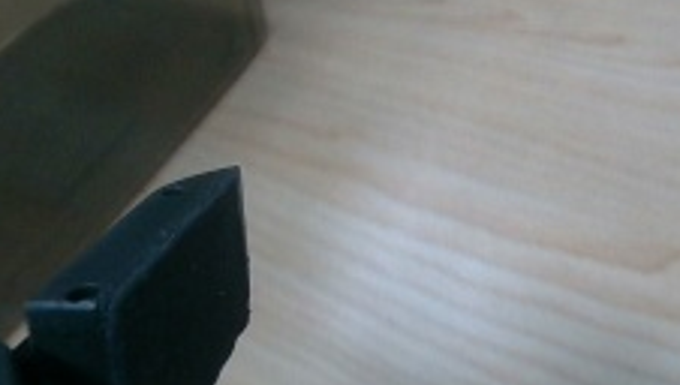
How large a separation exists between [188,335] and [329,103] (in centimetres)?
20.1

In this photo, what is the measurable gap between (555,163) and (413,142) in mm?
54

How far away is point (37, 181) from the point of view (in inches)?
8.74

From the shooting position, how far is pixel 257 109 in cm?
27.8

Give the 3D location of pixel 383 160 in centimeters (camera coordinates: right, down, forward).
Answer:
(1.7, -1.2, 24.6)

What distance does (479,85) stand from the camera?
26.2 centimetres

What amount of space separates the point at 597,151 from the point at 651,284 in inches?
2.23

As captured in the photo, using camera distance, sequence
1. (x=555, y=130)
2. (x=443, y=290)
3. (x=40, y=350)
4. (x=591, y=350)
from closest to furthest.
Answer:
(x=40, y=350) < (x=591, y=350) < (x=443, y=290) < (x=555, y=130)

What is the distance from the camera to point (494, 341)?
194 millimetres

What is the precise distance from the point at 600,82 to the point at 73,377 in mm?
233

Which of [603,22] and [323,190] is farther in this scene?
[603,22]

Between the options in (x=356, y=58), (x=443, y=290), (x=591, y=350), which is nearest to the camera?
(x=591, y=350)

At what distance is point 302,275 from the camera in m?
0.222

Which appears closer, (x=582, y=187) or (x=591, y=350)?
(x=591, y=350)

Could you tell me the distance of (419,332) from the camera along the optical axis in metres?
0.201

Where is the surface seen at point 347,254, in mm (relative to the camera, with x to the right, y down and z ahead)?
(4, 21, 224)

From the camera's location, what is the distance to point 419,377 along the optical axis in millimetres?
192

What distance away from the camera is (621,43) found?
0.860 feet

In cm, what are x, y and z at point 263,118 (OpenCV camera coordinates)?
(-3.0, -3.0, 27.4)

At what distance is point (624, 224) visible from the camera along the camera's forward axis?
8.21 inches

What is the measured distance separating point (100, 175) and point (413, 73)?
0.126m

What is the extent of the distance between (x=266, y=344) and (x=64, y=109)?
9.8cm

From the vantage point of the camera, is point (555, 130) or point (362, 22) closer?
point (555, 130)
